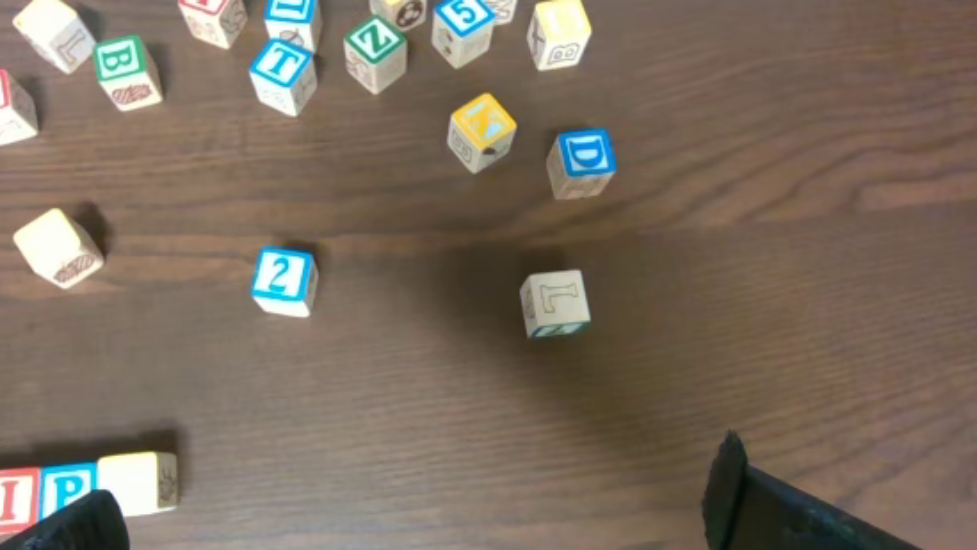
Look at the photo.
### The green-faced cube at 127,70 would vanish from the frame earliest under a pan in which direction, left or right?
right

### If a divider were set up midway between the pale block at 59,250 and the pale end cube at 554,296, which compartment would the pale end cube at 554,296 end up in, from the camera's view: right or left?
right

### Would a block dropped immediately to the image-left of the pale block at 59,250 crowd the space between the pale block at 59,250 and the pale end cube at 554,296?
no

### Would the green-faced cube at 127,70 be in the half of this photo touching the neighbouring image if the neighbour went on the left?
yes

